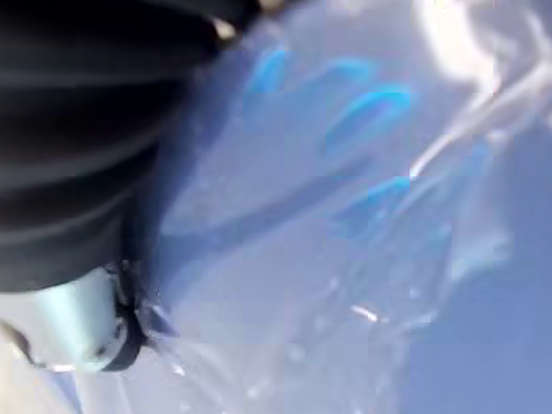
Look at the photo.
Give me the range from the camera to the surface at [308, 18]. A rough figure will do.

8 cm

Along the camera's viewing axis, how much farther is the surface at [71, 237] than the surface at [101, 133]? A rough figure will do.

2 cm

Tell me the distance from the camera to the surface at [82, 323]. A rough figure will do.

14 cm

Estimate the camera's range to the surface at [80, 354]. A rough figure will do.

14 cm

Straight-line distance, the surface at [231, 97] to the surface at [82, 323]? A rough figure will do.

9 cm

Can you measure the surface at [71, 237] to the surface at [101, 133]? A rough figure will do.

4 cm

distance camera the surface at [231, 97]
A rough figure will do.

10 cm

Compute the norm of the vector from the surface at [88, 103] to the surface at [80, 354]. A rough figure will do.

10 cm

